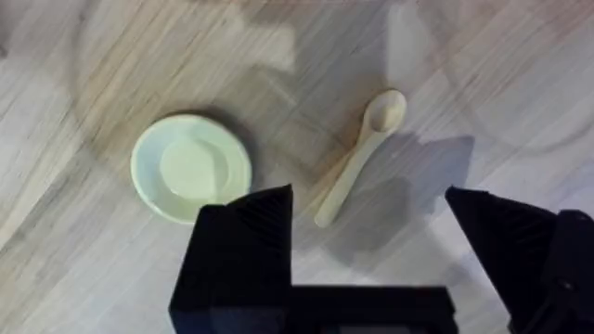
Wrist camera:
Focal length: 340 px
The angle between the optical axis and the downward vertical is 22 deg.
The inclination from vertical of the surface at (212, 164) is 88 deg.
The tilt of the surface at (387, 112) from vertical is 86 deg.
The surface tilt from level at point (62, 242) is 0 deg.
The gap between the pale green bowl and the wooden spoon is 0.055 meters.
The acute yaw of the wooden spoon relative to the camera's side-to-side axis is 68 deg.
